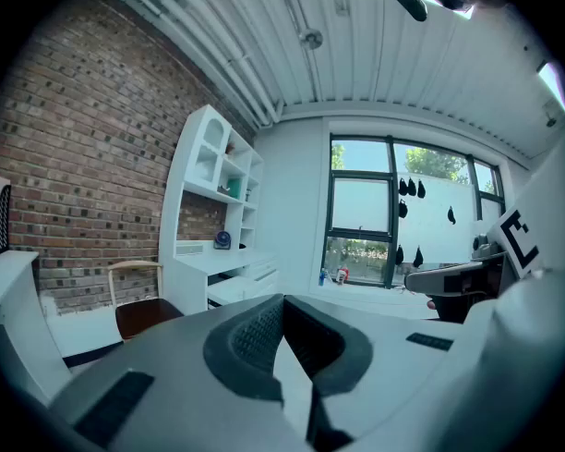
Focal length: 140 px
Q1. How far is point (162,193) from where the picture was taken (centimeters)? No need to be exact. Just the number.
A1. 86

Q2. Where along the depth axis is point (258,165), counting from the camera (centimeters)? No need to be exact. Just the number.
A2. 170

Q3. depth check: point (338,214) beyond point (200,205)?
A3. yes

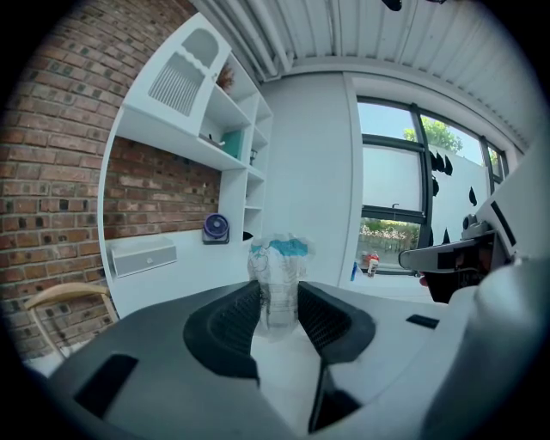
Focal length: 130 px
Q4. How far is point (353,165) from where the picture was taken (centimeters)? No need to be exact. Just the number.
A4. 97

Q5. Where along the depth axis is point (327,282), counting from the camera (centimeters)? No need to be exact. Just the number.
A5. 105

Q6. depth check: point (329,230) beyond point (161,204)?
A6. yes

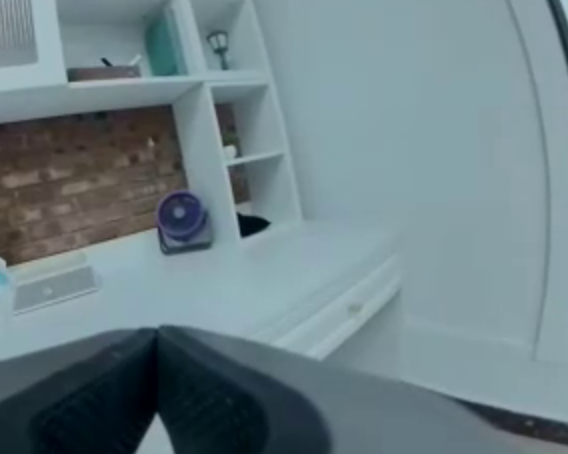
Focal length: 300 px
Q7. How far is point (395,229) from where the picture was taken (centimeters)? No need to be exact. Just the number.
A7. 85

Q8. Where along the depth axis is point (325,351), counting from the camera (centimeters)? No need to be exact. Just the number.
A8. 64

Q9. depth check: point (399,203) beyond point (37,165)?
A9. yes

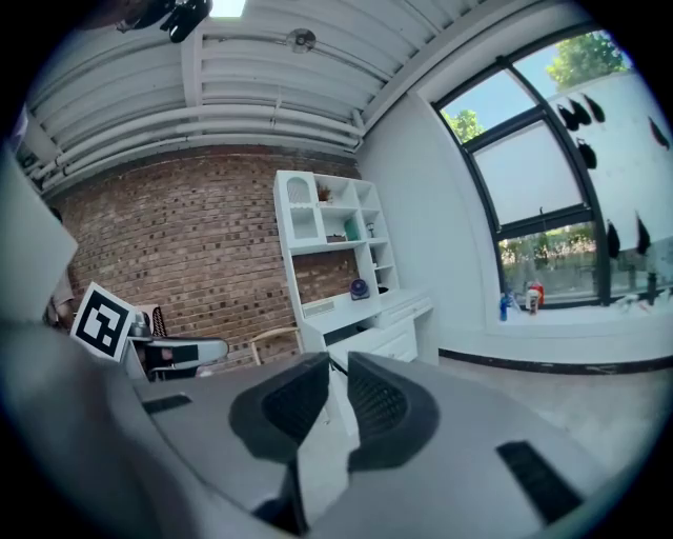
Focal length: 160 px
Q10. How far is point (354,333) from where the picture was taken (centimeters)? No need to be exact. Just the number.
A10. 115

Q11. Where along the depth axis is point (200,276), counting from the camera (centimeters)? No need to be exact. Just the number.
A11. 97

